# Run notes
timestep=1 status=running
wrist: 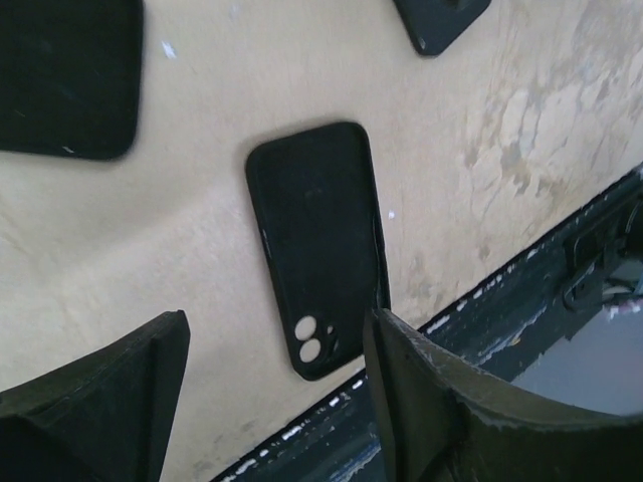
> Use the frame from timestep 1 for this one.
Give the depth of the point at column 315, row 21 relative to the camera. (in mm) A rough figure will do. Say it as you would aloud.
two hundred twenty-six millimetres
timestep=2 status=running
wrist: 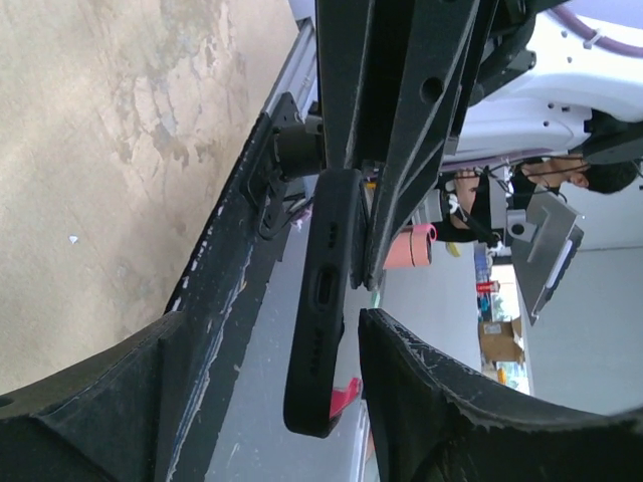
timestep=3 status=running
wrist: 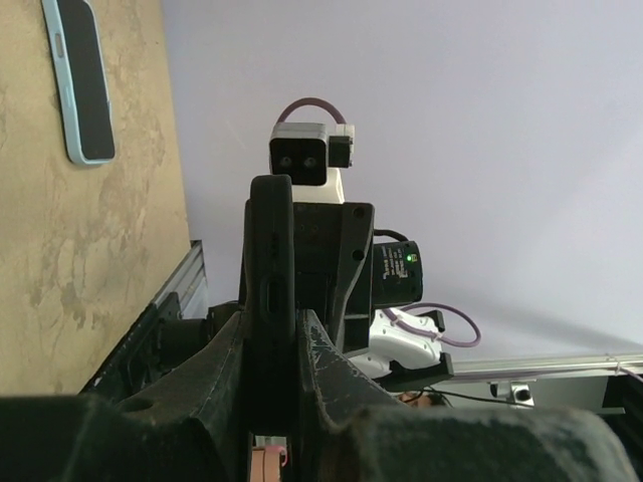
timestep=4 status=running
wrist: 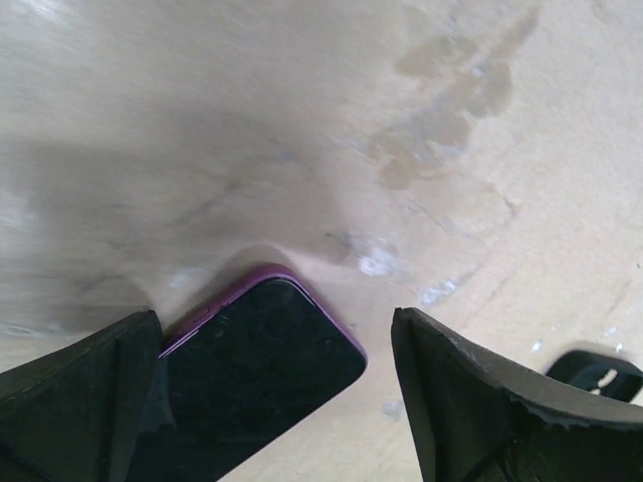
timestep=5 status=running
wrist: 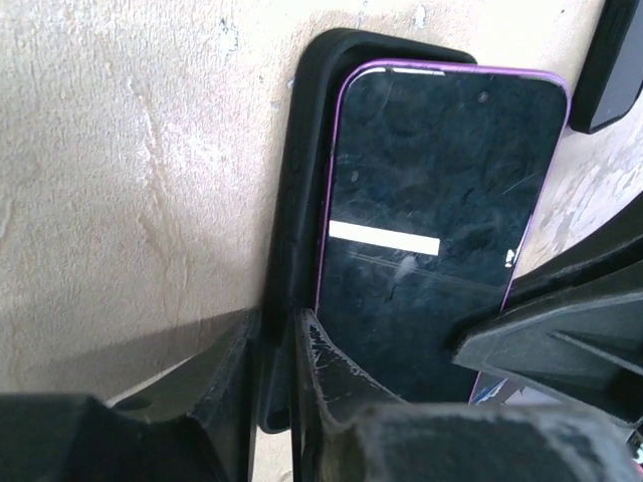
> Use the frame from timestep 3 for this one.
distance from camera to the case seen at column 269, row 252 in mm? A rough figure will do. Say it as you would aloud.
one hundred seventeen millimetres
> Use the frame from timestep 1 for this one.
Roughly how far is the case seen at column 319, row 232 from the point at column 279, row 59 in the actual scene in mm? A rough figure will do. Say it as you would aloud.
ninety-seven millimetres
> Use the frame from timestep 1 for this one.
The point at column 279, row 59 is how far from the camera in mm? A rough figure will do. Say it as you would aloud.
two hundred twenty millimetres
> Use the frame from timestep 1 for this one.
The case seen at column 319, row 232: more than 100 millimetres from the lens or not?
yes
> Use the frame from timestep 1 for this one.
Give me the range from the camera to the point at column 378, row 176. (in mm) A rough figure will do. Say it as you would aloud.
two hundred seventy-three millimetres
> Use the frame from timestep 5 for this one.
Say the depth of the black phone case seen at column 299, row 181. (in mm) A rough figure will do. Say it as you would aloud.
one hundred twenty-seven millimetres
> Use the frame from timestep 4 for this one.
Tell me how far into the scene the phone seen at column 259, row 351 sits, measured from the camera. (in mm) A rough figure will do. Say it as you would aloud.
one hundred sixty millimetres
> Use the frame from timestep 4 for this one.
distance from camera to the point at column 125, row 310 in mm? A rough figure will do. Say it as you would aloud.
one hundred forty-two millimetres
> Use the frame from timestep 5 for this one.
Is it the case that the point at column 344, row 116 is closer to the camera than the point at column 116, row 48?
no
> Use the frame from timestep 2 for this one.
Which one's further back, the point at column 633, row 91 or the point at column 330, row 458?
the point at column 330, row 458
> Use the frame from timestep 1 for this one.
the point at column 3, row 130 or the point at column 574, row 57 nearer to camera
the point at column 3, row 130
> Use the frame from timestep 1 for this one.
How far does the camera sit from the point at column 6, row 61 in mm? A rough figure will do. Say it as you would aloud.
one hundred fifty-seven millimetres
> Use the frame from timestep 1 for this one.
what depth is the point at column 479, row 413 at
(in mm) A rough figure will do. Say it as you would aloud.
sixty-three millimetres
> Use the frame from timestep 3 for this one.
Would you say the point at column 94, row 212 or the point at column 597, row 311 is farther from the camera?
the point at column 597, row 311
